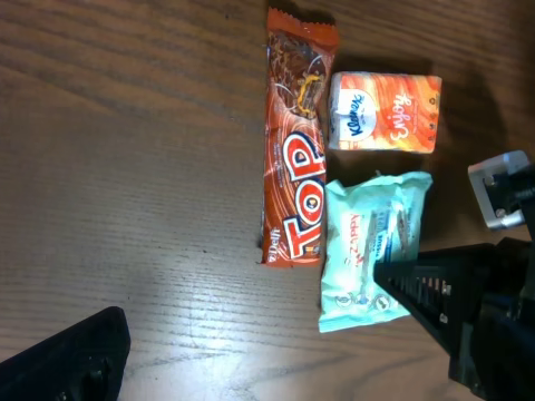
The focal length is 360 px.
### Measuring in pixels up from the bottom edge of the photo, is the orange Kleenex pack @ (x=387, y=110) at a greater height than the mint-green tissue pack @ (x=371, y=250)?
Yes.

### Suppose a haze effect is added that grows stronger toward the top of the picture; which of the orange Kleenex pack @ (x=387, y=110) or the mint-green tissue pack @ (x=371, y=250) looks hazier?
The orange Kleenex pack.

### Could the gripper sweep through the whole left half of the photo and hit the orange Kleenex pack @ (x=387, y=110)?
No.

### Gust hitting the mint-green tissue pack @ (x=371, y=250) on its centre-facing side: would it move right or left in the photo?
Right.

